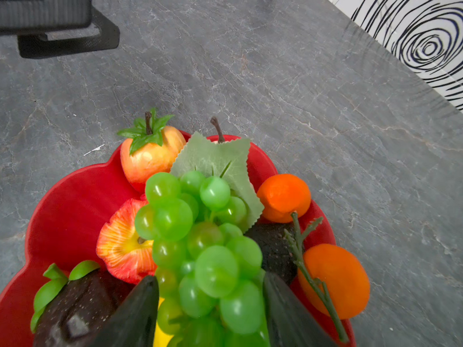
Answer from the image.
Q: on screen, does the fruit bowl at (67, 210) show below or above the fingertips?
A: above
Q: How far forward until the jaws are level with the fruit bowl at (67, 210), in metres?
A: 0.075 m
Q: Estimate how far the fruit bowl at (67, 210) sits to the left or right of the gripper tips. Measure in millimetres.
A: 120 mm to the left
